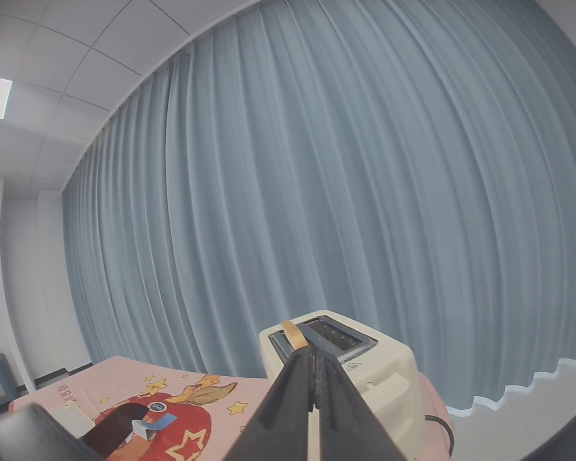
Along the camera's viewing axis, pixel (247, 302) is 0.960 meters out.
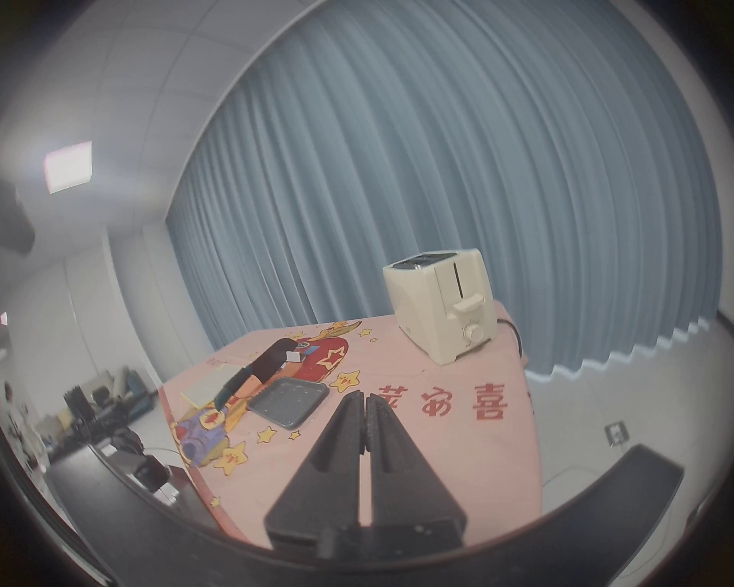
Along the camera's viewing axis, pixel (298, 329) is 0.764 meters out.
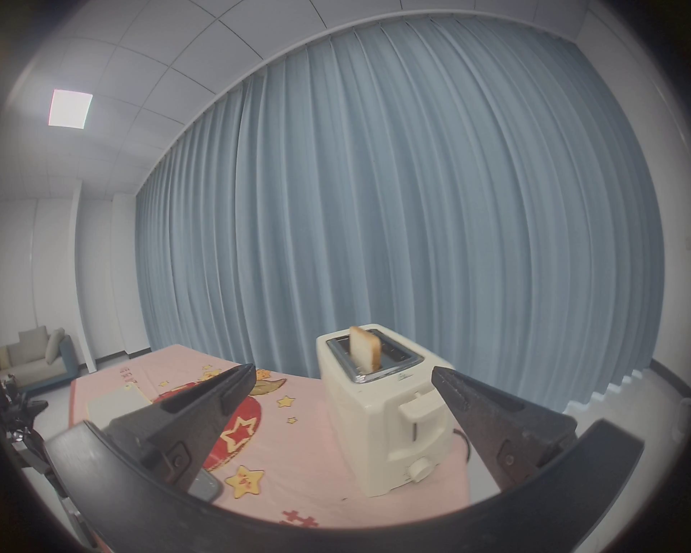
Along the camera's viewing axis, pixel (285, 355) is 1.065 meters out.
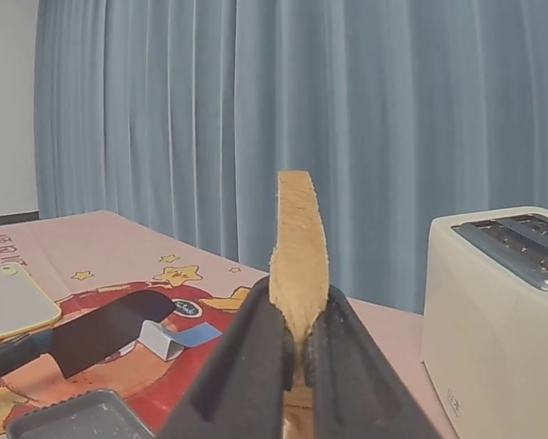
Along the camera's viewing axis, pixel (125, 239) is 0.787 meters out.
